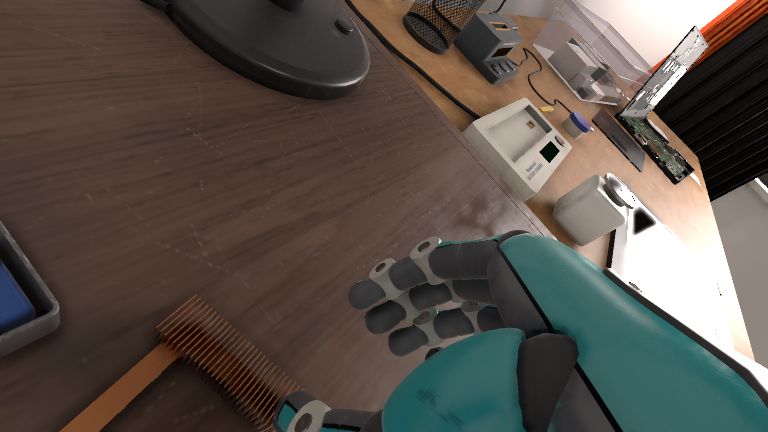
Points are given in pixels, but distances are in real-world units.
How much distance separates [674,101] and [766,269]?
2.771 feet

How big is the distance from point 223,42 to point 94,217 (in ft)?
0.456

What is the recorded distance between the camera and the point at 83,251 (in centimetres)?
14.7

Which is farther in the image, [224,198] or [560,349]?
[224,198]

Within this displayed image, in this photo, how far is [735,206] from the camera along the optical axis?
163.0 cm

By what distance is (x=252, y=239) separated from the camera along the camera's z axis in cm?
19.0

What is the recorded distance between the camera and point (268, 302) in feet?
0.580

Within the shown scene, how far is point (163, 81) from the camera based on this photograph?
215 mm

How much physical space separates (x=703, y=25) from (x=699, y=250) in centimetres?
124.2

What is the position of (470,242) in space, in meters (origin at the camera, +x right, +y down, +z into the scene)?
(0.022, 0.007, 0.097)

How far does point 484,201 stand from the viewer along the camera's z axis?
0.339 m

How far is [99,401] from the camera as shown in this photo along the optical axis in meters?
0.124

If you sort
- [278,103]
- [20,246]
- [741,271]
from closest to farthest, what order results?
1. [20,246]
2. [278,103]
3. [741,271]

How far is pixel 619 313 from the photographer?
0.053 metres

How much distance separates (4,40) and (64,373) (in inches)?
6.27

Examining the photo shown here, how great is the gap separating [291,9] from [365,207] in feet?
0.548

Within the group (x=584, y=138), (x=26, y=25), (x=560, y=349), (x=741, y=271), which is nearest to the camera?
(x=560, y=349)

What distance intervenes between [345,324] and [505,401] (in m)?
0.149

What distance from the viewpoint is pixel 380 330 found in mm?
123

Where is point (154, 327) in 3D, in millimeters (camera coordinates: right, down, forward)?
(-88, 43, 146)

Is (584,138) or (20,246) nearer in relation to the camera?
(20,246)

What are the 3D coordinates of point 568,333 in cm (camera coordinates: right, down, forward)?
(2.7, 1.7, 5.5)

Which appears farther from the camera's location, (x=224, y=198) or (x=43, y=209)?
(x=224, y=198)
